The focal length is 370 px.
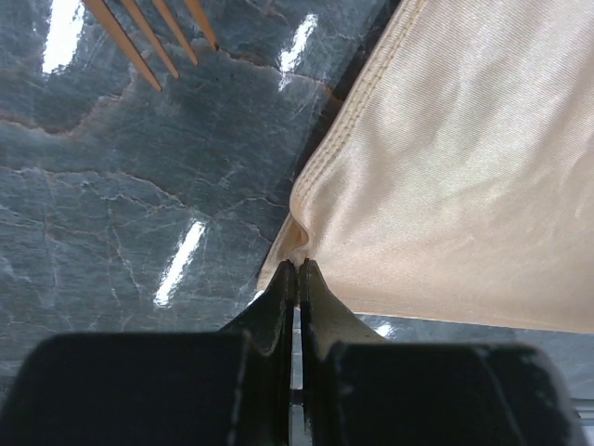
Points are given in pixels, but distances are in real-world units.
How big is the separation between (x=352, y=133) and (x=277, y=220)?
4.4cm

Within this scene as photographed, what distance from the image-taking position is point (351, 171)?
134 millimetres

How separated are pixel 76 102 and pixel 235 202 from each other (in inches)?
2.20

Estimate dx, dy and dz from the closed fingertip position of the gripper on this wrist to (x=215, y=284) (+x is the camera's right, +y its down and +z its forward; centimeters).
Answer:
(-3.6, 0.8, 0.9)

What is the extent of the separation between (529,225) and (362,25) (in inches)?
5.51

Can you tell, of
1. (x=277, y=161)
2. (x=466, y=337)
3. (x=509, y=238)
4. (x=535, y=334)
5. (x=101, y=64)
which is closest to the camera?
(x=101, y=64)

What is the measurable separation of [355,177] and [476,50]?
0.06 m

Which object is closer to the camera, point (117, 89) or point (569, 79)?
point (117, 89)

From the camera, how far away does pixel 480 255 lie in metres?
0.19

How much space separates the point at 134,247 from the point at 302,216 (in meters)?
0.06

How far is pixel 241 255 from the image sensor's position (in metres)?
0.15

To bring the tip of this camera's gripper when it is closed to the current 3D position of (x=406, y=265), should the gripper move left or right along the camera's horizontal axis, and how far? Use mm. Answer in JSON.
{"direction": "right", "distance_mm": 55}

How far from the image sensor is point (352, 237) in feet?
0.51

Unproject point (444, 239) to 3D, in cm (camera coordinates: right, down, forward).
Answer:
(6.9, 0.7, 17.6)

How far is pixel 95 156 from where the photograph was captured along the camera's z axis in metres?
0.11

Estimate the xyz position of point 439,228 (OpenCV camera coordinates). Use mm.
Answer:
(64, 2, 169)

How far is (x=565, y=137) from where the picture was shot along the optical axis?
147 mm

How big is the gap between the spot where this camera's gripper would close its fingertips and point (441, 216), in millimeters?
69

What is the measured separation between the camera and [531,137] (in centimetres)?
14.3

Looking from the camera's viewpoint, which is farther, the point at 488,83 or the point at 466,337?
the point at 466,337

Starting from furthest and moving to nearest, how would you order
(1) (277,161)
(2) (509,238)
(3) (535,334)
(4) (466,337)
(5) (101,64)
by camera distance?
(3) (535,334) → (4) (466,337) → (2) (509,238) → (1) (277,161) → (5) (101,64)

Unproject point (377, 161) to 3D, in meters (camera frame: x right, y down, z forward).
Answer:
(0.028, -0.023, 0.134)

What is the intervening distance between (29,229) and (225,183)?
0.218ft

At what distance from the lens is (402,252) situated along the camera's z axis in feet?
0.58

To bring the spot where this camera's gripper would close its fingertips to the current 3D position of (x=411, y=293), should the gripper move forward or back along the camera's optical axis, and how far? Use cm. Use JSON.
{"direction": "forward", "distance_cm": 5.6}

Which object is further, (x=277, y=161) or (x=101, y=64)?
(x=277, y=161)

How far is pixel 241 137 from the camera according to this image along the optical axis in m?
0.12
